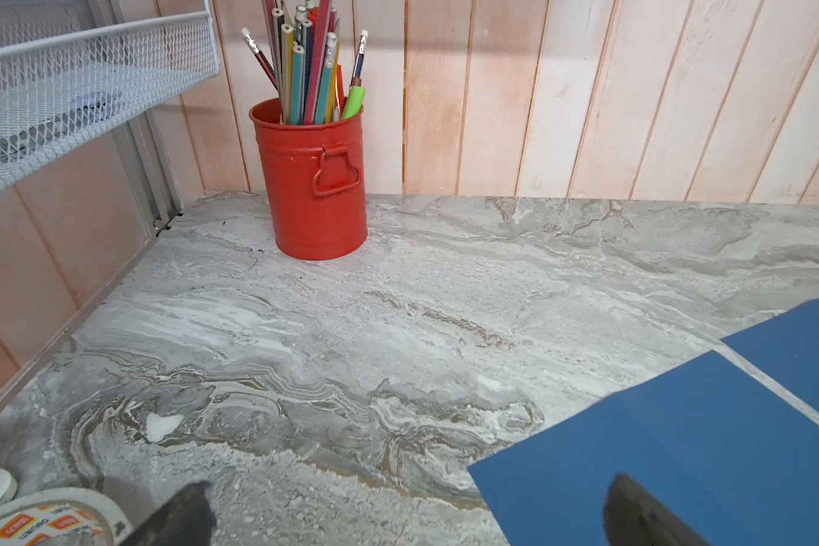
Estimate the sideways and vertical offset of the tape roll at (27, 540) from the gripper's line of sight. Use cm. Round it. Needs 18cm left and 10cm down to point at the tape roll at (27, 540).
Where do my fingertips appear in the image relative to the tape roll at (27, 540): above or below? In the image, the fingertips are above the tape roll at (27, 540).
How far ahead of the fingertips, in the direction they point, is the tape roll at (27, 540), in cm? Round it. 5cm in the pointing direction.
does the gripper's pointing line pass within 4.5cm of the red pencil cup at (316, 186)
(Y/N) N
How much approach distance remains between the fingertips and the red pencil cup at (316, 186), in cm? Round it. About 25cm.
